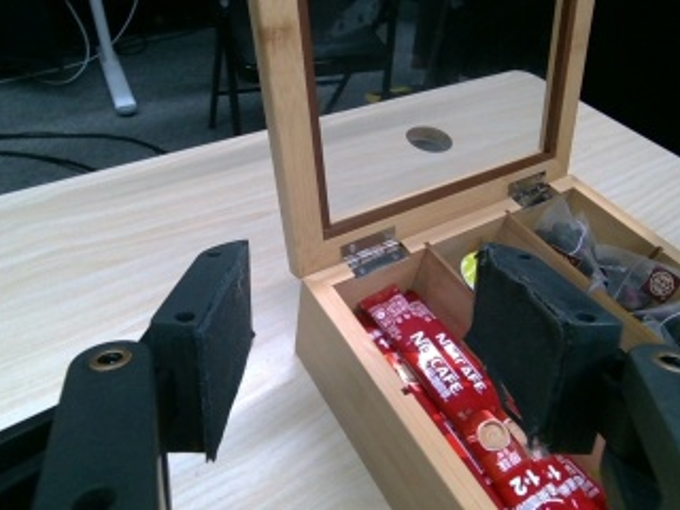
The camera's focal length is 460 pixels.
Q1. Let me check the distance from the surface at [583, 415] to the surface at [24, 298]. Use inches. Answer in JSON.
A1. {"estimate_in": 13.4}

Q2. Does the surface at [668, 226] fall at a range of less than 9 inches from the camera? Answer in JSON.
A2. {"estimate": false}

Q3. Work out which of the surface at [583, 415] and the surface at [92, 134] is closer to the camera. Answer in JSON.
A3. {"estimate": "surface at [583, 415]"}

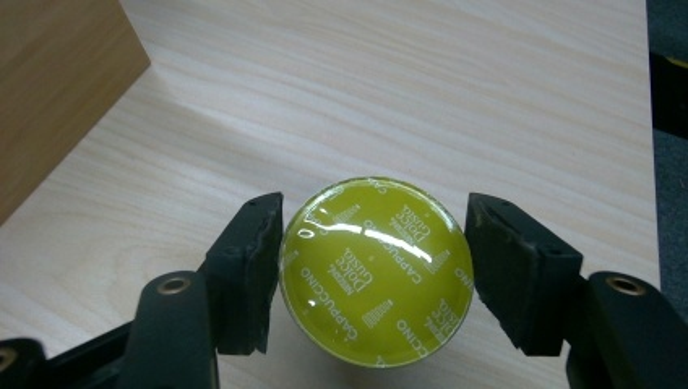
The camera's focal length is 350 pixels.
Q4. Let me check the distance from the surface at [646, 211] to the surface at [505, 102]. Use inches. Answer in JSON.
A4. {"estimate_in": 3.5}

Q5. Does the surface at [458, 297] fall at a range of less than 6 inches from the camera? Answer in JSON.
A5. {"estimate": true}

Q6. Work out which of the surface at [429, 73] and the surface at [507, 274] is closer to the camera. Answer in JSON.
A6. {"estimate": "surface at [507, 274]"}

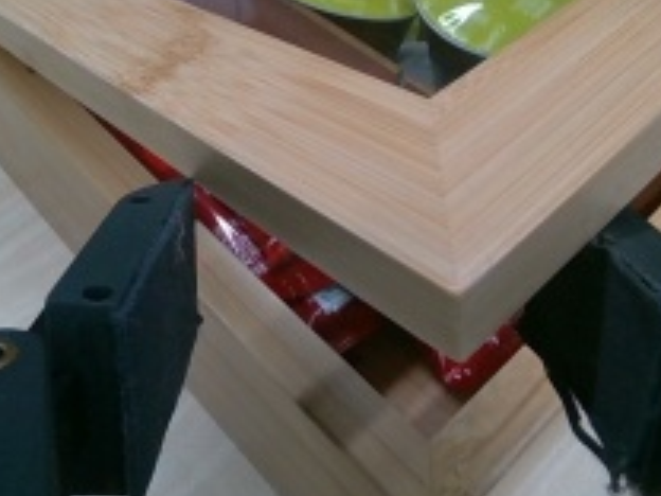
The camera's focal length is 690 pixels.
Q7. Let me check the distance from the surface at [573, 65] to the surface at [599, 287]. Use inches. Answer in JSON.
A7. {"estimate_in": 1.2}

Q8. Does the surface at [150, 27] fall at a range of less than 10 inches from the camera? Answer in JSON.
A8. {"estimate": true}

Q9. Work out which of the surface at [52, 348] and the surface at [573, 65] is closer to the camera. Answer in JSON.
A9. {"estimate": "surface at [52, 348]"}

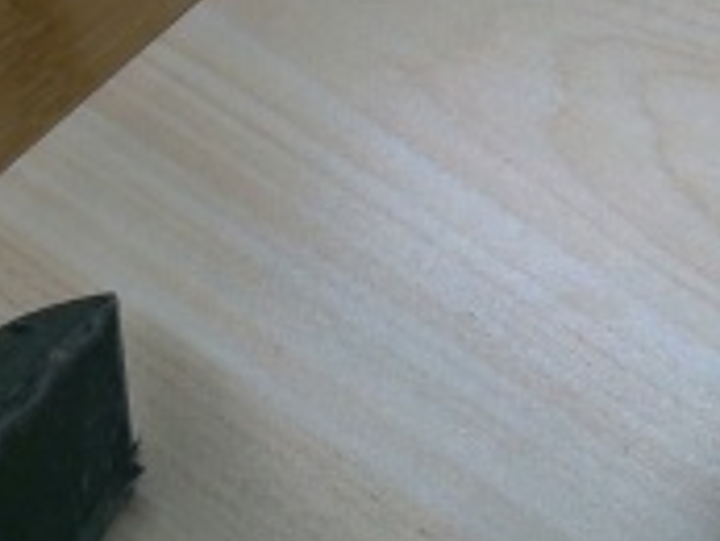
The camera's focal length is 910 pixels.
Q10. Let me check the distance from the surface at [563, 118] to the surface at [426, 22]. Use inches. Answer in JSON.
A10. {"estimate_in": 1.0}

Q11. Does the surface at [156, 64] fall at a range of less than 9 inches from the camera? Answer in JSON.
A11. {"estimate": true}

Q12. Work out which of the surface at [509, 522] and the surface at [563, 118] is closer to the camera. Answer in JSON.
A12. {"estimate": "surface at [509, 522]"}

